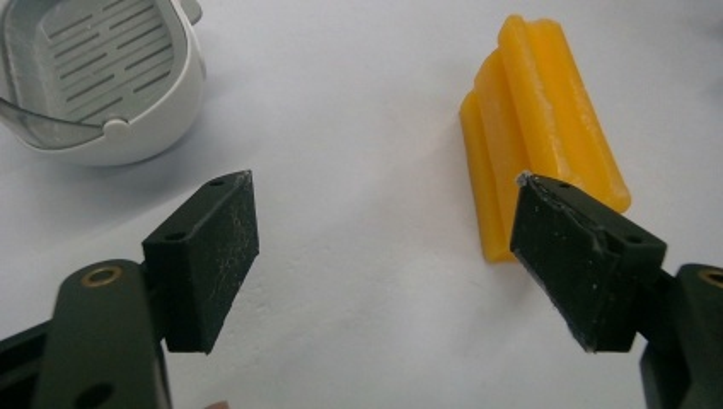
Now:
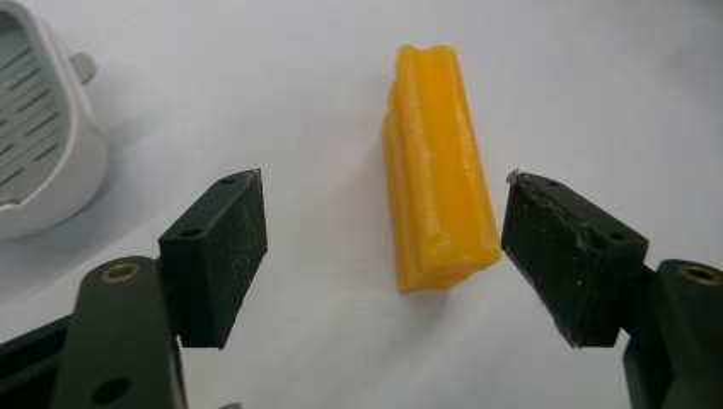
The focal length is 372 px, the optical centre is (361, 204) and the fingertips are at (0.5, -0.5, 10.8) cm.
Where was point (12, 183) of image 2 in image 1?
[114, 108]
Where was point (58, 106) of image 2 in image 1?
[170, 38]
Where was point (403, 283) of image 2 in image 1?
[488, 254]
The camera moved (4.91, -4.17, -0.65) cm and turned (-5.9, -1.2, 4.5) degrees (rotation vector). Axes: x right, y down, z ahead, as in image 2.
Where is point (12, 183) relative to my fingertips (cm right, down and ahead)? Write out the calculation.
Match in image 1: (114, 108)
Lens distortion: small
With the camera's turn undone = (114, 108) rotated by (5.9, 1.2, -4.5) degrees = (110, 88)
Parallax in x = 110 − 12 = 98 px
Pixels from centre = 110 − 361 = -251 px
Depth = (focal length × move right − pixels from centre × move ahead) ÷ parallax = (372 × 4.91 − (-251) × (-0.65)) ÷ 98 = (1826.52 − 163.15) ÷ 98 = 1663.37 ÷ 98 = 17.0 cm
Right of the camera ≈ -16.1 cm
Down from the camera ≈ -1.0 cm
From the fingertips = (right, down, depth) − fingertips = (-16.1, -1.0, 17.0) − (0.5, -0.5, 10.8) = (-16.6, -0.5, 6.2) cm
Between the fingers? no
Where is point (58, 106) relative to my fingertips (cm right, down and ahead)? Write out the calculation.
Match in image 1: (170, 38)
Lens distortion: small
With the camera's turn undone = (170, 38) rotated by (5.9, 1.2, -4.5) degrees = (156, 8)
Parallax in x = 156 − 58 = 98 px
Pixels from centre = 156 − 361 = -205 px
Depth = (focal length × move right − pixels from centre × move ahead) ÷ parallax = (372 × 4.91 − (-205) × (-0.65)) ÷ 98 = (1826.52 − 133.25) ÷ 98 = 1693.27 ÷ 98 = 17.3 cm
Right of the camera ≈ -14.3 cm
Down from the camera ≈ -4.6 cm
From the fingertips = (right, down, depth) − fingertips = (-14.3, -4.6, 17.3) − (0.5, -0.5, 10.8) = (-14.8, -4.1, 6.5) cm
Between the fingers? no
